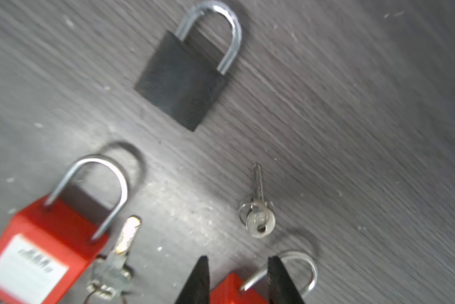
Input: Seen by the camera, which item is not farther right, the shut black padlock near (x=185, y=80) or the loose key near (x=258, y=214)?
Output: The shut black padlock
Input: If the loose key near (x=258, y=214) were nudged slightly to the left in the image, would the gap between it and the shut black padlock near (x=185, y=80) in the photo shrink?
Output: Yes
